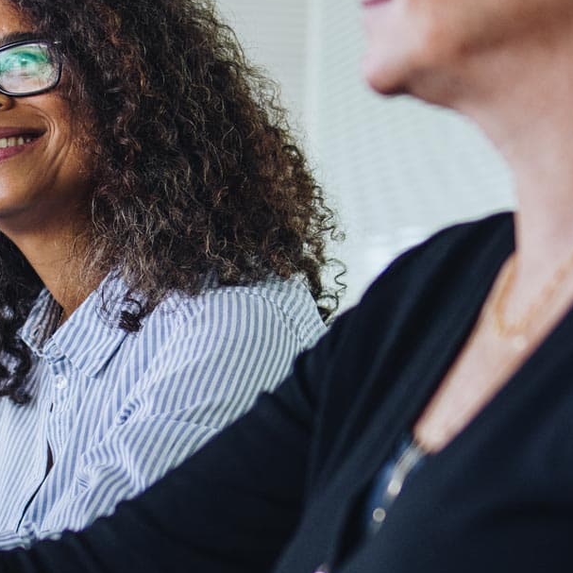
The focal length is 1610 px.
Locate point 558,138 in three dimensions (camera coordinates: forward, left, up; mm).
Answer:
(877, -146, 80)

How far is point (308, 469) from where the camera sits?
3.49 feet

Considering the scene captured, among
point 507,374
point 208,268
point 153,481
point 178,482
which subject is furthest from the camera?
point 208,268

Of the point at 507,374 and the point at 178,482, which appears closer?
the point at 507,374

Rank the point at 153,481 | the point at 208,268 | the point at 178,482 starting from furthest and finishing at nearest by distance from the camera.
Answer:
1. the point at 208,268
2. the point at 153,481
3. the point at 178,482

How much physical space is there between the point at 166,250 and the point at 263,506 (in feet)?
2.20

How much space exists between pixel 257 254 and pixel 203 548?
0.72 metres

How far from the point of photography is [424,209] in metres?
4.79

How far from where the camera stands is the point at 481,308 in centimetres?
96

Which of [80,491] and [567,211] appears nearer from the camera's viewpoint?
[567,211]

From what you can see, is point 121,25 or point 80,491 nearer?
point 80,491

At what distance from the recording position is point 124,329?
5.42ft

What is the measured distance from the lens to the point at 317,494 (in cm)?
97

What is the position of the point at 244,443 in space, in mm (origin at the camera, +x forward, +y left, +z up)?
(1112, 29, -108)

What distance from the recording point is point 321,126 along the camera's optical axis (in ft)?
19.1

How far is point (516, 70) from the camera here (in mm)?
878

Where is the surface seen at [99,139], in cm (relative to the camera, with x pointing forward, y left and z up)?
(187, 22, 17)

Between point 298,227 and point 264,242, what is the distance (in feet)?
0.27

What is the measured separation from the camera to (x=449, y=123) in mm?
4607

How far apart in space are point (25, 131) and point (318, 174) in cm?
382

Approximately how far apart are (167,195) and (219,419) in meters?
0.40

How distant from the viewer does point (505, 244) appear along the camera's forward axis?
995 mm

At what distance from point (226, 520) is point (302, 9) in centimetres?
522
